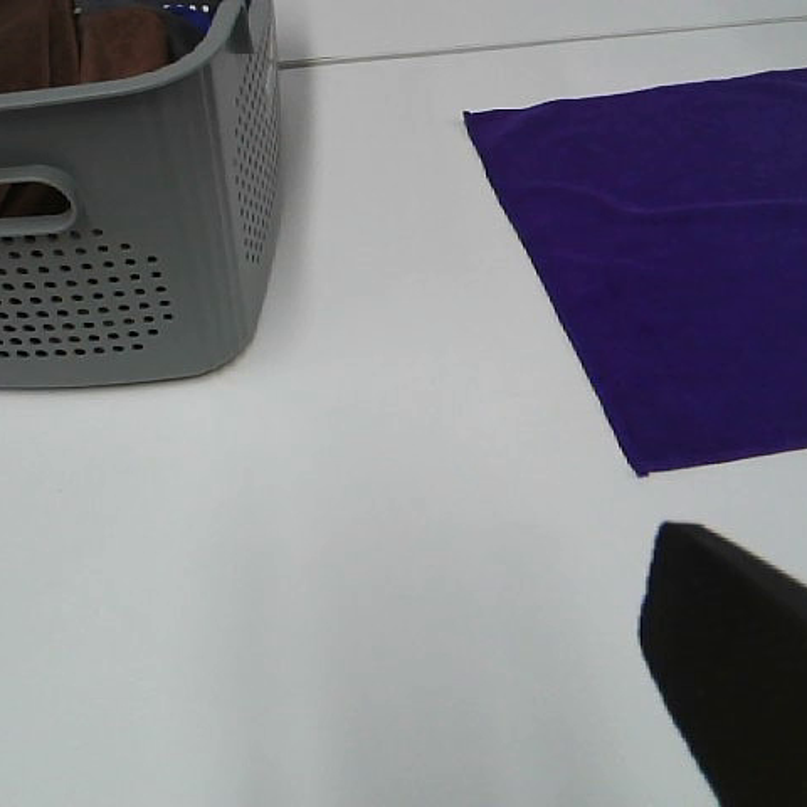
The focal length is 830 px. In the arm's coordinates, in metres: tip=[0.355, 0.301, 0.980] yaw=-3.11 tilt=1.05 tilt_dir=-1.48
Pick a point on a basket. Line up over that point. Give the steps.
Basket: pixel (66, 269)
Spot straight below the gripper: below the image
Offset right in the image ≈ -0.129 m
Offset up in the image ≈ 0.233 m
Image right, in the arm's axes = (cos(yaw), sin(yaw)) = (cos(-3.11), sin(-3.11)) = (-1.000, -0.032)
Image up, in the arm's axes = (-sin(yaw), cos(yaw)) = (0.032, -1.000)
Move = offset right * image right + offset up * image up = -0.129 * (-1.000, -0.032) + 0.233 * (0.032, -1.000) = (0.136, -0.229) m
Goal = tip + move = (0.355, 0.301) + (0.136, -0.229) = (0.491, 0.072) m
Length of the move = sqrt(0.136^2 + (-0.229)^2) = 0.266 m
Lined up already (within 0.02 m)? 0.266 >= 0.02, so no
